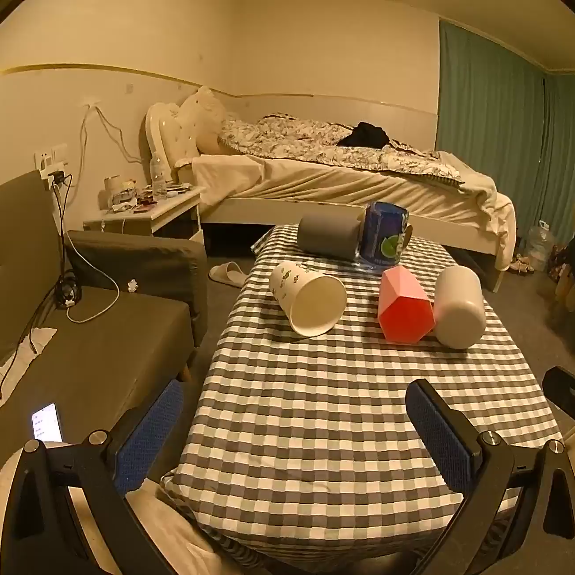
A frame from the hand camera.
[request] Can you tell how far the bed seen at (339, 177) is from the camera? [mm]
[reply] About 1217 millimeters.
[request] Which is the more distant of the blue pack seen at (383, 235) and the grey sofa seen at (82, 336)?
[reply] The grey sofa is more distant.
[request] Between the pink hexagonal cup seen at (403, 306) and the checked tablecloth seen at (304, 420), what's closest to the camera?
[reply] It's the checked tablecloth.
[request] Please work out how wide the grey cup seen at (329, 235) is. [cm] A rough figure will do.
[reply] Approximately 7 centimeters.
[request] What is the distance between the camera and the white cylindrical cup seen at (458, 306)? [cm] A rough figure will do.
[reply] Close to 26 centimeters.
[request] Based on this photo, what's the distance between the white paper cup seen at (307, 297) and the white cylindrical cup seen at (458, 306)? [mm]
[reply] Best guess: 170 millimeters.
